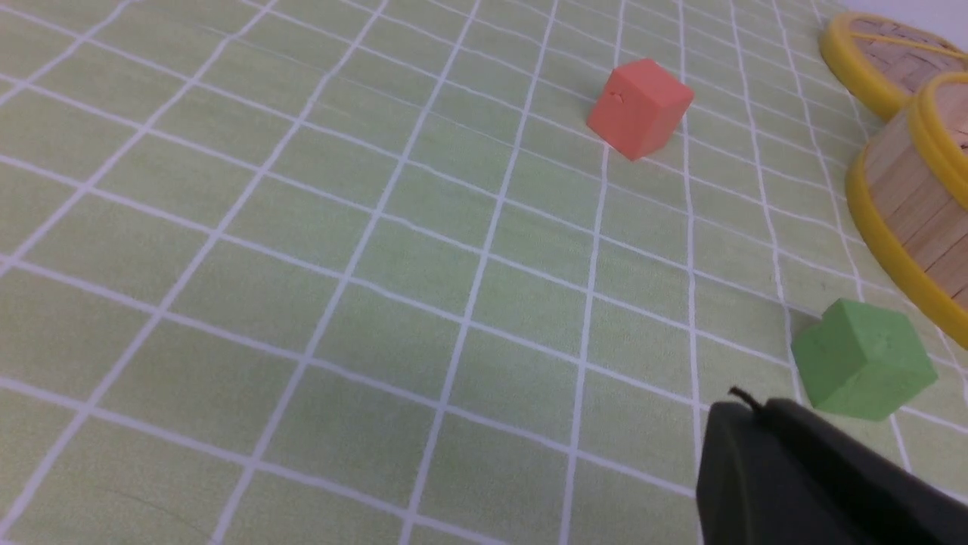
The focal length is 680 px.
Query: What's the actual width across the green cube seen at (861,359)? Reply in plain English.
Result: Measured across, the green cube seen at (861,359) comes to 5.4 cm.
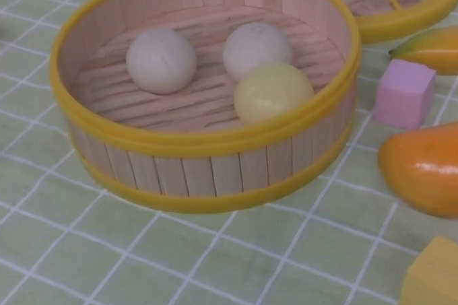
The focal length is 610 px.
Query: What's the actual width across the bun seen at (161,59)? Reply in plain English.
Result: Measured across, the bun seen at (161,59) comes to 5.3 cm.
